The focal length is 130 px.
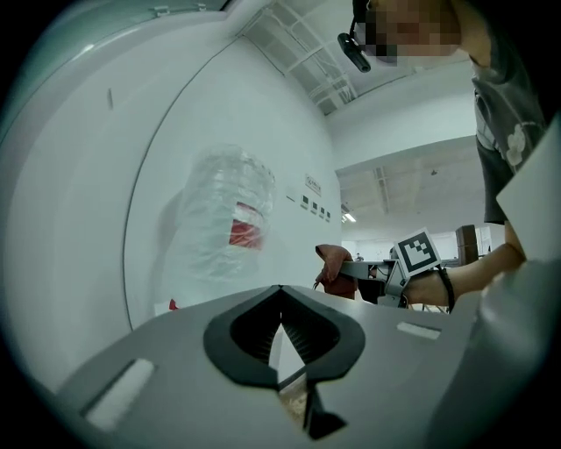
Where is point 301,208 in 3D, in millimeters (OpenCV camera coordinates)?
(157, -103, 926)

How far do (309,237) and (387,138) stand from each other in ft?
4.975

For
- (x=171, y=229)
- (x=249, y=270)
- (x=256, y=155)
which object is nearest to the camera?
(x=249, y=270)

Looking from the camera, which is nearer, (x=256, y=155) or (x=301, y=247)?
(x=256, y=155)

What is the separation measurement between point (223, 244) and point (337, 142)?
6.778 feet

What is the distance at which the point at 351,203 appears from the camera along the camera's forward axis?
4.743 m

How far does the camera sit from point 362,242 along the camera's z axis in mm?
6171

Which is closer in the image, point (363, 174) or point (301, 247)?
point (301, 247)

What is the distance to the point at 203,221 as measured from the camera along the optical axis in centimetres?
25.8

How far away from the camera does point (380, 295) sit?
178mm

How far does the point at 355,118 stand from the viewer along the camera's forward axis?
1479 millimetres

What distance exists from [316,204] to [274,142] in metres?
0.598

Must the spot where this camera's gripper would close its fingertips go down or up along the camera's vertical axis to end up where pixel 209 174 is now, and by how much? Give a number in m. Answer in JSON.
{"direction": "up", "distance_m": 0.167}

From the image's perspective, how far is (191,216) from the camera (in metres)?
0.263

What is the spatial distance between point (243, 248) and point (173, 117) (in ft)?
1.978

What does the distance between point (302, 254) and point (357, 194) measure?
14.041 feet

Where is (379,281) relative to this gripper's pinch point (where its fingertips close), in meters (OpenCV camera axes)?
(0.164, 0.047, 0.076)

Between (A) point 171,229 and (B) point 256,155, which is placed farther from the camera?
(B) point 256,155

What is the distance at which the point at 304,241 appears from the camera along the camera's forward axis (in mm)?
917

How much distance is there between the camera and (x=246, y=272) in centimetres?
29.1

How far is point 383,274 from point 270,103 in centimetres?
121.0

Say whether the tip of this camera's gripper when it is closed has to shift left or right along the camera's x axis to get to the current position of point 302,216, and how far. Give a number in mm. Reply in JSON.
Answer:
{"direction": "right", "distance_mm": 162}

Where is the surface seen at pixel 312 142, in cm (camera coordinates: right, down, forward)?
(34.6, -82.7, 122.2)

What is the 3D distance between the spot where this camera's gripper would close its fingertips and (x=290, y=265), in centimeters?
71.3

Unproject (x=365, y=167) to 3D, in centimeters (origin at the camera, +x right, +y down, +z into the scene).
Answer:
(108.2, -69.0, 142.7)

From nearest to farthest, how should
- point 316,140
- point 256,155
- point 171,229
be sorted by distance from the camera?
point 171,229
point 256,155
point 316,140

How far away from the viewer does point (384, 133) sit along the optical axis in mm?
1170
